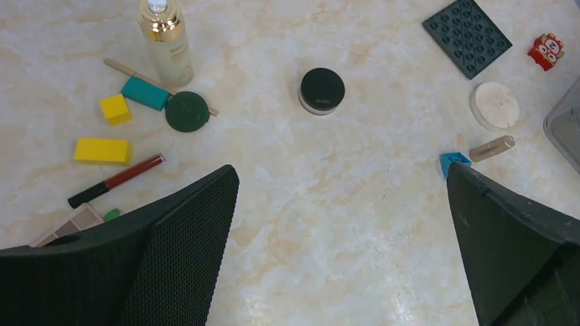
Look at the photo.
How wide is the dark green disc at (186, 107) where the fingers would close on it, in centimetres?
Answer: That'd be about 5.1 cm.
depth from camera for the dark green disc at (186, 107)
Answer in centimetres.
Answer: It's about 45.6 cm away.
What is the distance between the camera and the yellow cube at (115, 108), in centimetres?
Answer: That's 41.9 cm.
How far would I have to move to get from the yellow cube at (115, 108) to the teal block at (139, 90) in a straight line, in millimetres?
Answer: Roughly 37 mm.
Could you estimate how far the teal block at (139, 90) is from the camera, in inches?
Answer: Somewhere near 17.5 in.
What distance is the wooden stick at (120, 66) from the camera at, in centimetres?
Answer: Close to 45.6 cm.
